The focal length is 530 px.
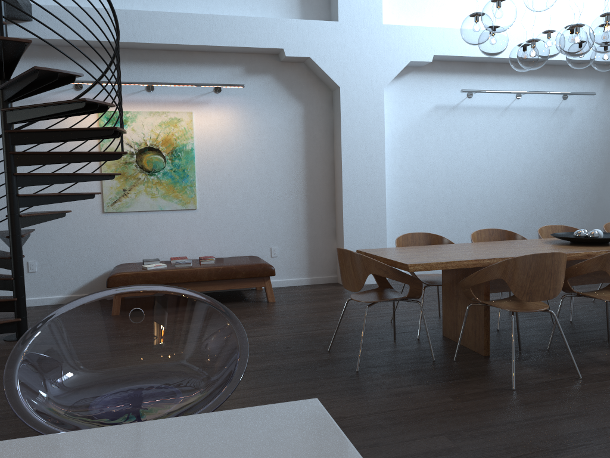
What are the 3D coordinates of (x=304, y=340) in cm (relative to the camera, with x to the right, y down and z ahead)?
(-1, 94, 445)

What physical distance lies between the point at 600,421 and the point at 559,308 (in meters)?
1.30

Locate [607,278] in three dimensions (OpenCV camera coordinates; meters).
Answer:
(2.57, 0.42, 4.49)

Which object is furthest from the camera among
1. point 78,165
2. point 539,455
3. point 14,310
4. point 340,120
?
point 340,120

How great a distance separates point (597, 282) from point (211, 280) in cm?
375

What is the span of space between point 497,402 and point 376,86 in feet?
15.4

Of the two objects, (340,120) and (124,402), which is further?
(340,120)

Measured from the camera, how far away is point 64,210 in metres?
5.65

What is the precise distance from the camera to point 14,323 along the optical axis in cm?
476

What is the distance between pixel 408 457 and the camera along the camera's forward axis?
2.47m

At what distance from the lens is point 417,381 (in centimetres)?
343

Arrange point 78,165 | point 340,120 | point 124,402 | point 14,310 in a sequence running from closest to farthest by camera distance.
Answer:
point 124,402 → point 14,310 → point 78,165 → point 340,120

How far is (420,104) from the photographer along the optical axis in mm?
7311

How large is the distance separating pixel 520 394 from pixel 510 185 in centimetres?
518

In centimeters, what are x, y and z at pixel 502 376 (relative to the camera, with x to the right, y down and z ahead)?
(130, 97, 349)

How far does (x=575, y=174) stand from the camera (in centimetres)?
806

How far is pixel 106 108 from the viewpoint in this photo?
15.0 ft

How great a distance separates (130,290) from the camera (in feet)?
4.66

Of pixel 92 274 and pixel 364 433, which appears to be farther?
pixel 92 274

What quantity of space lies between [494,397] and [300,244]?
162 inches

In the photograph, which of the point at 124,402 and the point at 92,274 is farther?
the point at 92,274

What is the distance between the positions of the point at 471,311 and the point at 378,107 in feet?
11.7

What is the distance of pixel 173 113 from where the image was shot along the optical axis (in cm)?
645
